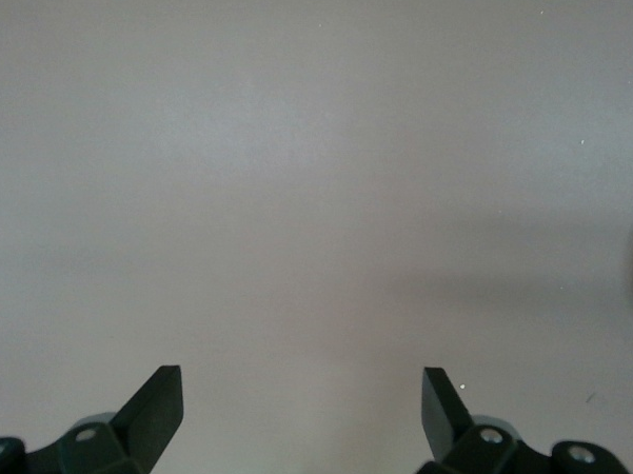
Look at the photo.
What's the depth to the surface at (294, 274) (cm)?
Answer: 63.0
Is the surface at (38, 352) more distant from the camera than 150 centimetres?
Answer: no
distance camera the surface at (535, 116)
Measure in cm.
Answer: 54.8
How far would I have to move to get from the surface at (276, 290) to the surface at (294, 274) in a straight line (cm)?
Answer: 3.9
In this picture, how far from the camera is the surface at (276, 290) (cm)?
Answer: 63.8
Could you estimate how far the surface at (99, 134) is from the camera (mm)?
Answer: 639
